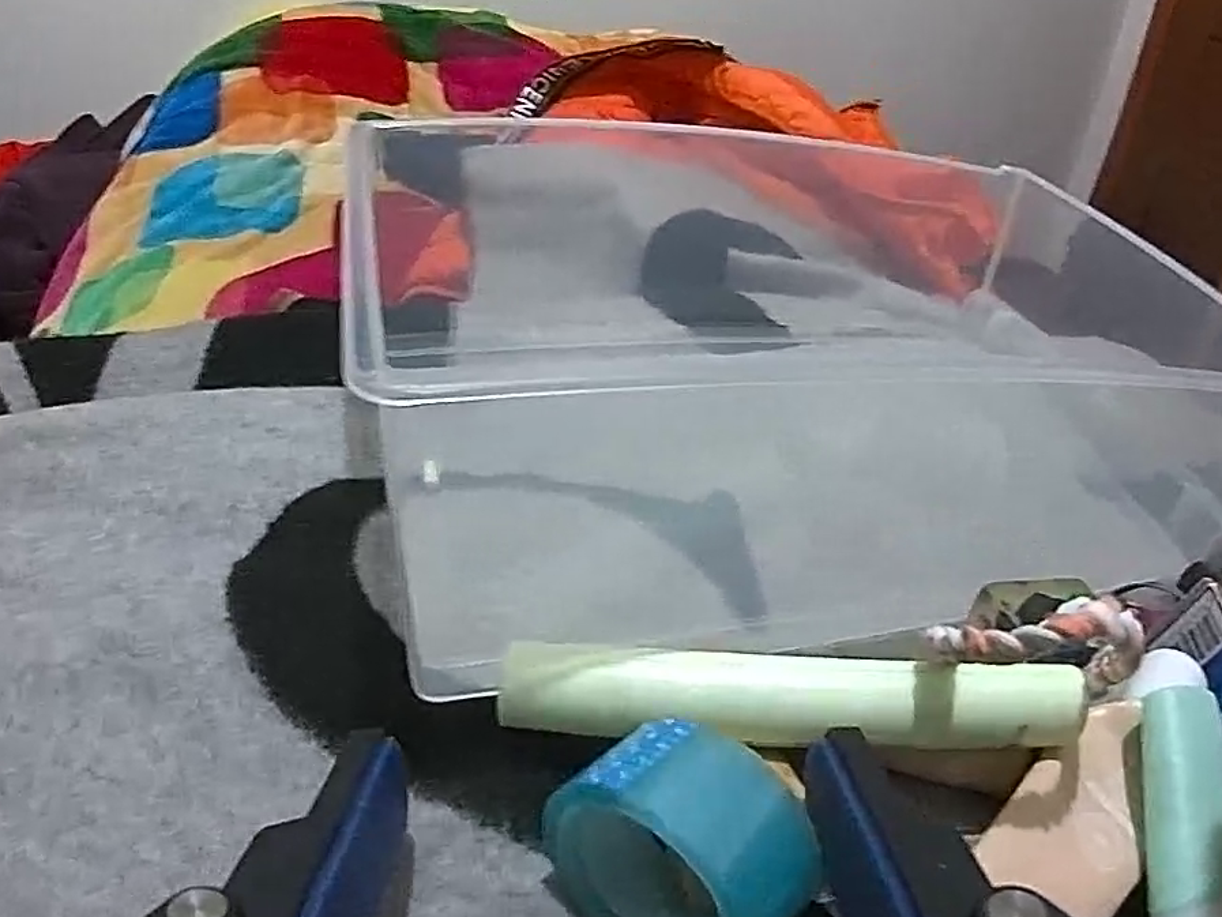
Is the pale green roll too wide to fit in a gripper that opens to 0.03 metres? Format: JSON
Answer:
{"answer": false}
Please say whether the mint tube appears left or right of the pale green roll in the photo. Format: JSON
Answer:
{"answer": "right"}
